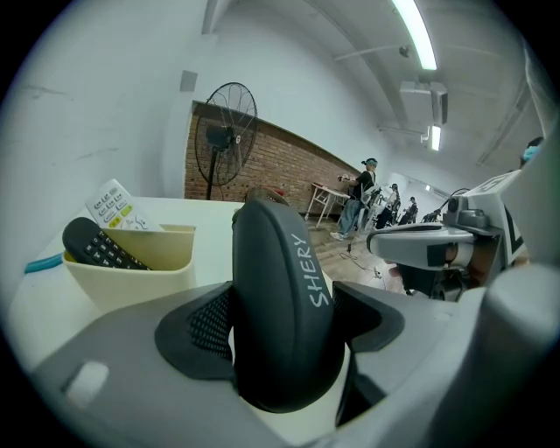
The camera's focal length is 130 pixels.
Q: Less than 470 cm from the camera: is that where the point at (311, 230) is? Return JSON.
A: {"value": true}
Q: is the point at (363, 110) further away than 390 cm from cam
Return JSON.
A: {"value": false}
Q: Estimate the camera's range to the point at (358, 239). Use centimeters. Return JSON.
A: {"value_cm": 258.9}
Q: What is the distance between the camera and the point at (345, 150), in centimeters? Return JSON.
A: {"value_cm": 235.9}
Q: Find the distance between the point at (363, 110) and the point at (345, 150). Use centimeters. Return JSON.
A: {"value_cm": 107.3}
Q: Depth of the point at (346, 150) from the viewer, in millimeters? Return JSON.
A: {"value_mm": 2394}
